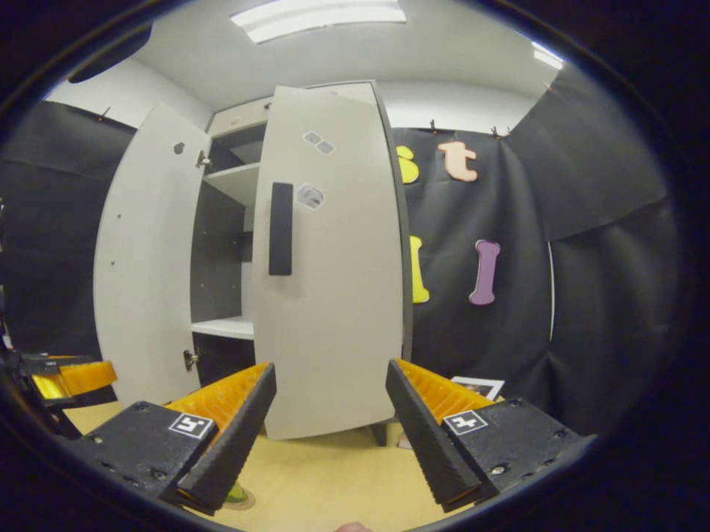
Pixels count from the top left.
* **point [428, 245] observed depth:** 0.907 metres
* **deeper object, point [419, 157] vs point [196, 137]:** Point [419, 157]
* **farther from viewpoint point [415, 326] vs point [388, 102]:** Point [388, 102]
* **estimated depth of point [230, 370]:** 0.613 metres
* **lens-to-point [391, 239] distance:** 0.428 metres
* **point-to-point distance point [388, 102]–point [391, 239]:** 1.260 metres
